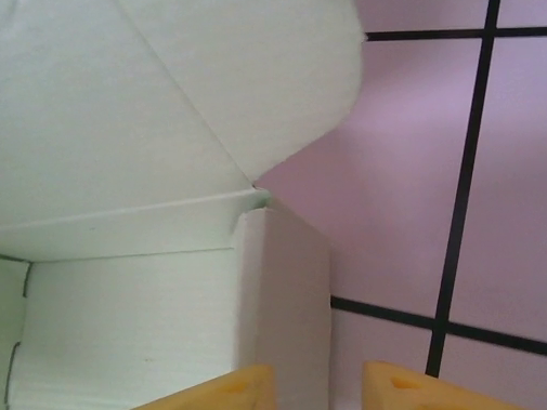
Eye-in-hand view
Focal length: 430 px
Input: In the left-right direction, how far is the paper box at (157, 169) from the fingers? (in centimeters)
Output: 3.7 left
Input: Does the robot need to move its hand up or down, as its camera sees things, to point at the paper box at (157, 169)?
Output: up
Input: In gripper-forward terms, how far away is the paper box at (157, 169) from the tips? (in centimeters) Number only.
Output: 2.6
